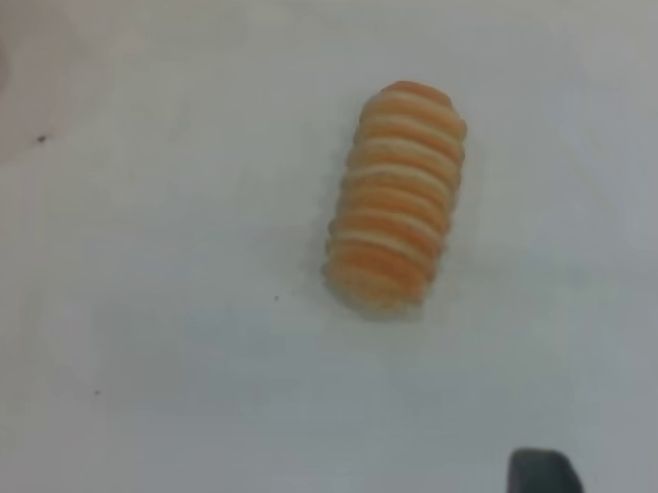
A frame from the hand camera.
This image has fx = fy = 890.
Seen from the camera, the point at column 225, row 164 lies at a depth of 0.532m.
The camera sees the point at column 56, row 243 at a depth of 0.500m.
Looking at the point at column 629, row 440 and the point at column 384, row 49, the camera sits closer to the point at column 629, row 440.
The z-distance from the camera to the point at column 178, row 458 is 0.433m.
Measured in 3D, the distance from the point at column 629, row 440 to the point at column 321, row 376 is 0.157m.
